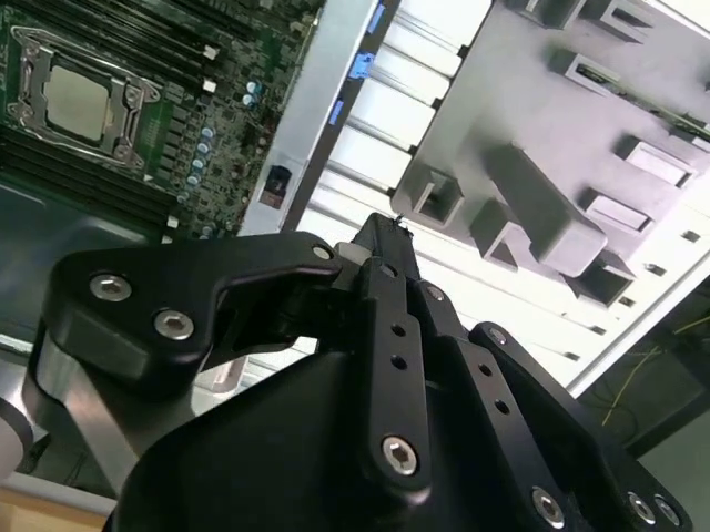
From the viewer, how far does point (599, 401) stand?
161.1 cm

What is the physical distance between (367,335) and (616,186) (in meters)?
0.345

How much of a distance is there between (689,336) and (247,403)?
5.717 ft

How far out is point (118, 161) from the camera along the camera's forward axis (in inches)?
13.37

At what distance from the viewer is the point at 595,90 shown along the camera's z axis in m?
0.293

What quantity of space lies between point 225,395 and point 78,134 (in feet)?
0.749

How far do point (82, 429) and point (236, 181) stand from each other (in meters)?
0.297

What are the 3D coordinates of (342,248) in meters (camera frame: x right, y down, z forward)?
(-0.003, -0.004, 0.132)

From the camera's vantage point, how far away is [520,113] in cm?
32.6

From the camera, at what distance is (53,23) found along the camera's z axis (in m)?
0.293

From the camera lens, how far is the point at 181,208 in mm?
355

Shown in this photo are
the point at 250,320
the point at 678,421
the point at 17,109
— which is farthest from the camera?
the point at 678,421

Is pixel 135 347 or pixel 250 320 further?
pixel 250 320

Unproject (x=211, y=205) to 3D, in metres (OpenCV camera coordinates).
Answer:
(-0.117, -0.048, 0.361)

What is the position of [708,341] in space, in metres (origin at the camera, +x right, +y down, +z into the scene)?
(1.155, 0.256, 1.413)

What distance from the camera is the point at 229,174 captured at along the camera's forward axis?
0.346 m

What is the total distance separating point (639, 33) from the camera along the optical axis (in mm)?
278

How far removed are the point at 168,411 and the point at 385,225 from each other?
106 millimetres

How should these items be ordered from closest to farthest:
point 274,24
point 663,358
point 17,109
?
point 274,24 → point 17,109 → point 663,358

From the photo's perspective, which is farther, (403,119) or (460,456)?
(403,119)

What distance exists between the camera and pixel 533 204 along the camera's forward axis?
0.268m

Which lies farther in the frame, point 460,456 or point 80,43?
point 80,43

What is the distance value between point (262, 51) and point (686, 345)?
1.649 metres
